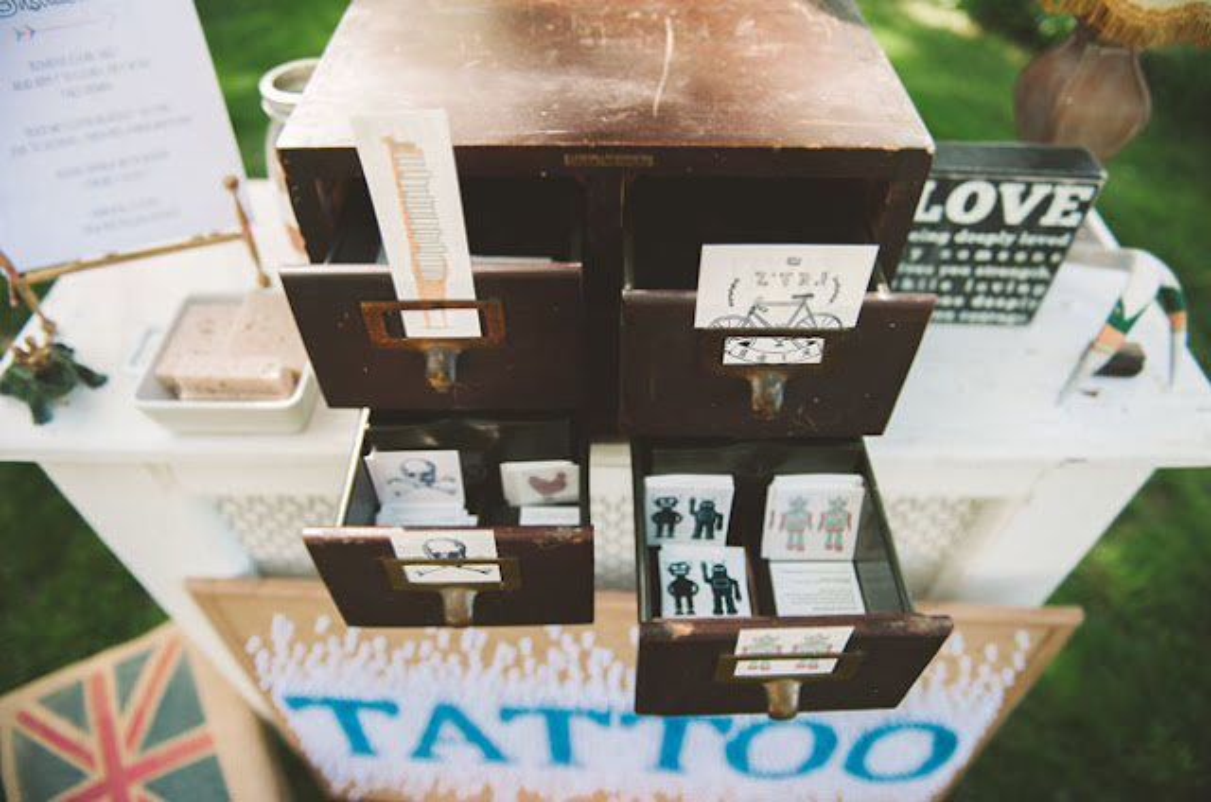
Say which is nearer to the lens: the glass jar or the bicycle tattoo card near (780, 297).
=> bicycle tattoo card
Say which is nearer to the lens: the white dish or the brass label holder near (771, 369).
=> brass label holder
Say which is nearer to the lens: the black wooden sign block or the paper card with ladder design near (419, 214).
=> paper card with ladder design
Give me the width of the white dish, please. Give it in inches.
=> 4.6
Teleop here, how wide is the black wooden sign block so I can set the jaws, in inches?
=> 6.0
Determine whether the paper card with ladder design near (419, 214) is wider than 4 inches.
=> no
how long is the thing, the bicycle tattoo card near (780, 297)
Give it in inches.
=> 3.7
